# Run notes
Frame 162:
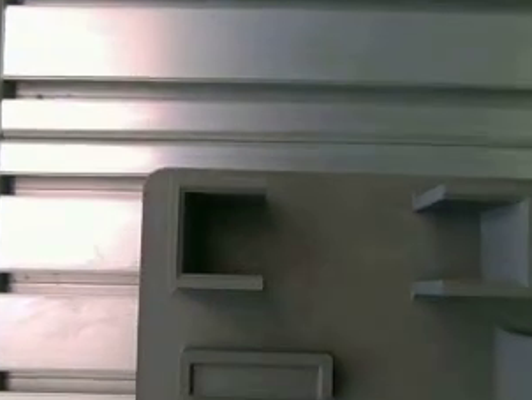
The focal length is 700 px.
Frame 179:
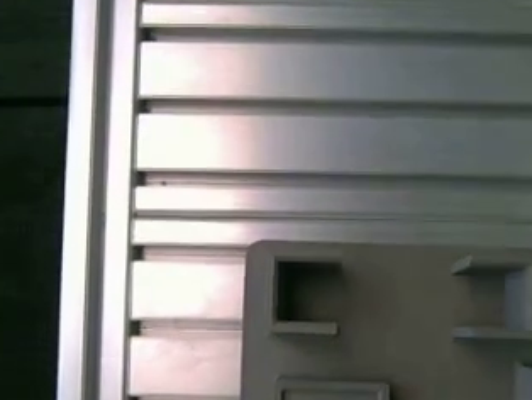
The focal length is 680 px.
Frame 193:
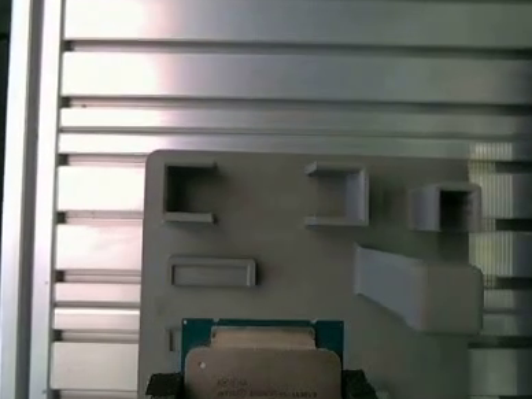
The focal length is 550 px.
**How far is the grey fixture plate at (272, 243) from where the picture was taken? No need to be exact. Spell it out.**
thirty-seven centimetres

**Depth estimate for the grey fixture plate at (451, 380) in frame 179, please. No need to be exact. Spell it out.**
thirty-three centimetres

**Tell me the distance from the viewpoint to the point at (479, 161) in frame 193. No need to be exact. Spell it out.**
thirty-nine centimetres

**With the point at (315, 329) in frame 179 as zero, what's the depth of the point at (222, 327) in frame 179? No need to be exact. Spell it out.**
five centimetres

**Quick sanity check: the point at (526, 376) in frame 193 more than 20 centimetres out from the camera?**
yes

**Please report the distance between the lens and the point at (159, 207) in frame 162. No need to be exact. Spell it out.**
twenty-eight centimetres

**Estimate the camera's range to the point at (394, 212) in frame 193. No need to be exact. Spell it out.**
thirty-seven centimetres

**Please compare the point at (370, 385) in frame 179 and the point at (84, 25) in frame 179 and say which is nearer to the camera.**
the point at (370, 385) in frame 179

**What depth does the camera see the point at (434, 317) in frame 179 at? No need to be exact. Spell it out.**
thirty-four centimetres

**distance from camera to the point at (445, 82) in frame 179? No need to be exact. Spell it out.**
thirty-seven centimetres

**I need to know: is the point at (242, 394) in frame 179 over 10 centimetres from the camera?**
yes

